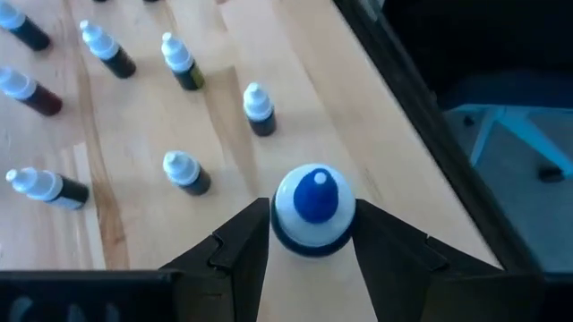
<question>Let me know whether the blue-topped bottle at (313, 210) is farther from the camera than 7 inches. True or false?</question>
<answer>false</answer>
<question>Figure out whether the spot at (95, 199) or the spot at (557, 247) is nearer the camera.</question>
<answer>That's the spot at (95, 199).</answer>
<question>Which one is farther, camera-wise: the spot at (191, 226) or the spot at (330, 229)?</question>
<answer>The spot at (191, 226) is further.</answer>
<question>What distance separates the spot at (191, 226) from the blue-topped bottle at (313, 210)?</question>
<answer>Estimated: 5.2 inches.</answer>
